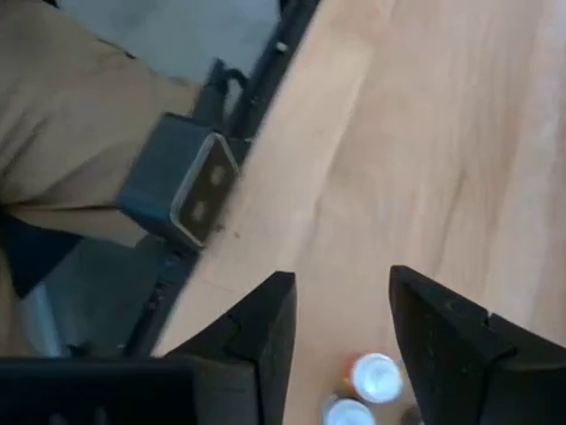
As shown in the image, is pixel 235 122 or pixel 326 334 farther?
pixel 235 122

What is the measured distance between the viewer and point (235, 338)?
0.07 m

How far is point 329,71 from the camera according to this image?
226 millimetres

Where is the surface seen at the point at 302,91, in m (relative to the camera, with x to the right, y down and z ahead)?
(0.012, -0.070, 0.222)

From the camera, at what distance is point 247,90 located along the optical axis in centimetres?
22.4

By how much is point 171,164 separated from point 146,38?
1205 millimetres

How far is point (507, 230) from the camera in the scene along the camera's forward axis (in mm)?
191

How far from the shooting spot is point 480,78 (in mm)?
223

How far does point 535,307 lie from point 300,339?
0.12 meters

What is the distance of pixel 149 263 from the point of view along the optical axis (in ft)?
0.63

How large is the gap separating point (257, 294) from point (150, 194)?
3.15 inches

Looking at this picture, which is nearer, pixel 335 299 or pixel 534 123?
pixel 335 299

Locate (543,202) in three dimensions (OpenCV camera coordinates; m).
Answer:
(0.140, -0.005, 0.196)

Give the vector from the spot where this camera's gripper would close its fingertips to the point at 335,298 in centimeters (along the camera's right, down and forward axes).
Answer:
(0.8, 2.2, 7.4)

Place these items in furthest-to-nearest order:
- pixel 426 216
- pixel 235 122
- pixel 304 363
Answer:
1. pixel 235 122
2. pixel 426 216
3. pixel 304 363

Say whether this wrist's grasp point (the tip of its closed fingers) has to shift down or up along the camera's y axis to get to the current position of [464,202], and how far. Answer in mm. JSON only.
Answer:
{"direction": "up", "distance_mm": 24}

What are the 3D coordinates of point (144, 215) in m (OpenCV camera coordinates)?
(-0.052, 0.001, 0.148)

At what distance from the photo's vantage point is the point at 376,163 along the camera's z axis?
0.21 m

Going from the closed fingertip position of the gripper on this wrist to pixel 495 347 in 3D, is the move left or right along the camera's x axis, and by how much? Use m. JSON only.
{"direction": "right", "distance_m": 0.017}

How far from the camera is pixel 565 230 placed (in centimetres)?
19.0

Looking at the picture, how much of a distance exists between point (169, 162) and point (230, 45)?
44.34 inches

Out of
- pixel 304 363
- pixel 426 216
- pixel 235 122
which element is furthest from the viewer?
pixel 235 122

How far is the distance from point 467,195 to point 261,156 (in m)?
0.11

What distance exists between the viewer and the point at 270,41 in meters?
0.24

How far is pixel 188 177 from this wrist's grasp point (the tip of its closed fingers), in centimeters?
7.5

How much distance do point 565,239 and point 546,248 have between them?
1.2 cm

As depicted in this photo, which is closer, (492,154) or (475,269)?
(475,269)
